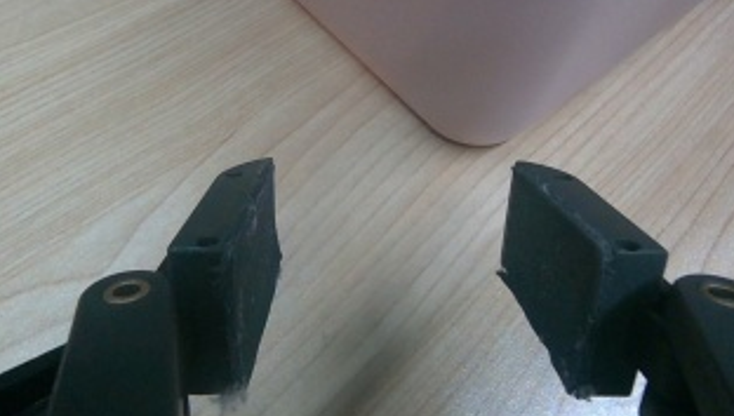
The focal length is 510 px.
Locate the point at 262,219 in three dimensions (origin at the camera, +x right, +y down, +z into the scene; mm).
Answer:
(-20, 2, 95)

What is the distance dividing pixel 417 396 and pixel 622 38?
12.4cm

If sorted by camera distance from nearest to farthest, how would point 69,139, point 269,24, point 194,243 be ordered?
point 194,243 → point 69,139 → point 269,24

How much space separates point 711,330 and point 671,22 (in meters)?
0.173

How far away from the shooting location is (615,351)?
0.266 feet

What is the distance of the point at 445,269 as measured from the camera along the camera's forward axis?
0.148 meters

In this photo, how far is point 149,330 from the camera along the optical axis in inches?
2.47

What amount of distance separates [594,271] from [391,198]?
85mm

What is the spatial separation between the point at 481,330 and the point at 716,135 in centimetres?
11.0

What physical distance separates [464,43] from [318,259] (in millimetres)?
71

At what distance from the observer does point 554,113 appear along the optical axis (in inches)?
6.92

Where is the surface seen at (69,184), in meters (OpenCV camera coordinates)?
(-0.092, -0.007, 0.153)

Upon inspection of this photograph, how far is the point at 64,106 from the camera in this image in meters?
0.166

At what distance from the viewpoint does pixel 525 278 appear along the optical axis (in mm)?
100

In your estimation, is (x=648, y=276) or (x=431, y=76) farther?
(x=431, y=76)

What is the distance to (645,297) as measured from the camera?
0.078m

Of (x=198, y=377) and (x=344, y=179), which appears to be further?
(x=344, y=179)

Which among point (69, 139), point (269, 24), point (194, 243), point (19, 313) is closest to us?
point (194, 243)

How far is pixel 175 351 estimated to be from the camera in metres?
0.060

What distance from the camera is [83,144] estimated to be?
0.525 feet

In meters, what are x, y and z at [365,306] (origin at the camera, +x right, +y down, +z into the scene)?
(-0.001, 0.027, 0.141)

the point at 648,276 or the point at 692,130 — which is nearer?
the point at 648,276

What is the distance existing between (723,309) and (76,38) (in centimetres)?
20.4
